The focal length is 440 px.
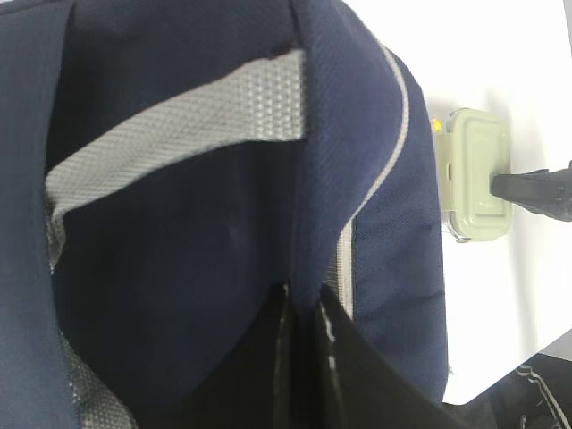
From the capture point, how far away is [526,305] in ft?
1.879

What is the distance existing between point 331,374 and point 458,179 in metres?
0.406

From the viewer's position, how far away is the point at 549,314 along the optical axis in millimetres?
601

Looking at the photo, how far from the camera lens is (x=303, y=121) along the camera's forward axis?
0.302 ft

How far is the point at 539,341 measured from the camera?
586 millimetres

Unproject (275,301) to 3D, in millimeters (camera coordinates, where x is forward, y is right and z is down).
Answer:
(104, -2, 24)

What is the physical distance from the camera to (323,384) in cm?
7.5

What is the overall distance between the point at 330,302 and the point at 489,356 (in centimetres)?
51.4

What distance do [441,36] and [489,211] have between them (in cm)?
20.0

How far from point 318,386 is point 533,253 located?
0.594m

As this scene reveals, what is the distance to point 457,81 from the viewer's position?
504mm

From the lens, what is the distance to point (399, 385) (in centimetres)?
7.2

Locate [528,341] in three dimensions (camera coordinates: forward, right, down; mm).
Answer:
(573, 313, 183)

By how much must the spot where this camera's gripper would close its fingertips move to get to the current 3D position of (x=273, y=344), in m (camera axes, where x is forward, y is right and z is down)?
(-0.034, -0.005, -0.007)

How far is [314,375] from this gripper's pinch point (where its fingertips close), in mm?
31

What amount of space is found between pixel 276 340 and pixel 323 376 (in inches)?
0.56

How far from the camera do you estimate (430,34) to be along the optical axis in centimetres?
48.2

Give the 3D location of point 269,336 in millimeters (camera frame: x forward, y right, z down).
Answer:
(88, -3, 27)

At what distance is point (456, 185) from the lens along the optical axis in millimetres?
440

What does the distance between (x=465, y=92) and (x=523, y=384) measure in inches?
32.74
